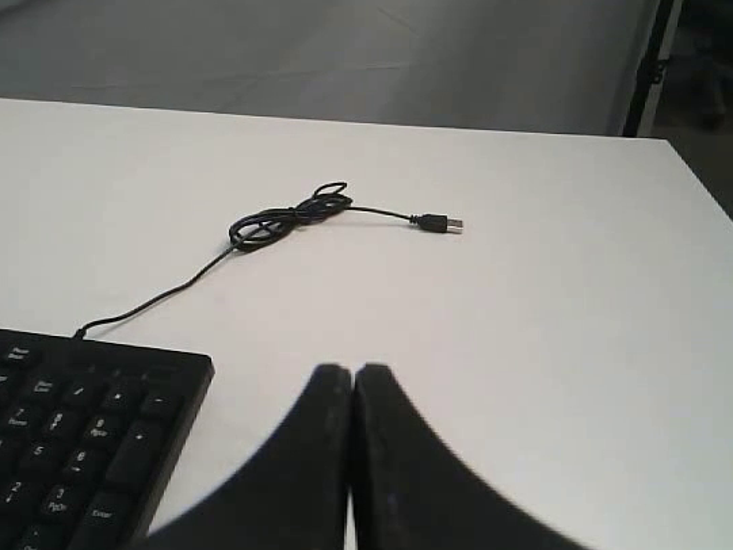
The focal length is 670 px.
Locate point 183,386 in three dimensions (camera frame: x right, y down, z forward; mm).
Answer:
(-88, 54, 322)

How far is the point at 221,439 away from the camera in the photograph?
0.317 metres

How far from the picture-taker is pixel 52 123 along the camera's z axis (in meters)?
0.597

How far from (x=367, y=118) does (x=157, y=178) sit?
1.698 feet

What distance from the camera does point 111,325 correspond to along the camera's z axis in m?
0.380

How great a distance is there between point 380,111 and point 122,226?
0.590m

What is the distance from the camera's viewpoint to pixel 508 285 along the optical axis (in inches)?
17.17

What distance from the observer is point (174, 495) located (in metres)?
0.291

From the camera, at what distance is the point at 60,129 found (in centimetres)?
59.1

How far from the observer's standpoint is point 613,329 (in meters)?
0.405

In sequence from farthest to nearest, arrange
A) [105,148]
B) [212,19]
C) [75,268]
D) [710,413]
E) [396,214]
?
[212,19]
[105,148]
[396,214]
[75,268]
[710,413]

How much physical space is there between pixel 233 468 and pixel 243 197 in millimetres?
255

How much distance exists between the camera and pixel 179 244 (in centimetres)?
45.3

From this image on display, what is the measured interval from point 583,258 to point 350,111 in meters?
0.596

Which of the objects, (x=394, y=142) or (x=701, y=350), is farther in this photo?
(x=394, y=142)

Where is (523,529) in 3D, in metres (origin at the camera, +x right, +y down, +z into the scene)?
(0.015, 0.025, 0.067)

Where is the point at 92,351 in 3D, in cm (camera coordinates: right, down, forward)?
(-13.9, 3.9, 33.8)

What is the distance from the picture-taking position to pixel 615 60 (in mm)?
915

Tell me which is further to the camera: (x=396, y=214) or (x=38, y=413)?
(x=396, y=214)

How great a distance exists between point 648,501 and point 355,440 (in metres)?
0.252

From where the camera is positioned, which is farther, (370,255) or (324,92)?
(324,92)

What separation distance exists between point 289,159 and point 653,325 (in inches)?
12.37

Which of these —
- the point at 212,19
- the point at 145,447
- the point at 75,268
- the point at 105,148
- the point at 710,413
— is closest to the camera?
the point at 145,447
